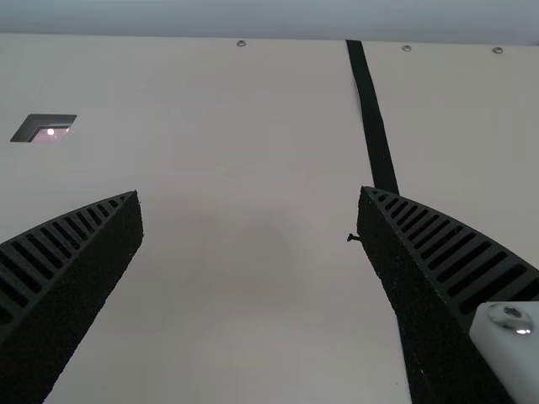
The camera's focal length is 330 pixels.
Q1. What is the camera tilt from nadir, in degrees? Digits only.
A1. 36

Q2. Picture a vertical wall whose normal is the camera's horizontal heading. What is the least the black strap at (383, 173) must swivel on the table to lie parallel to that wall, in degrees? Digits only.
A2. 88

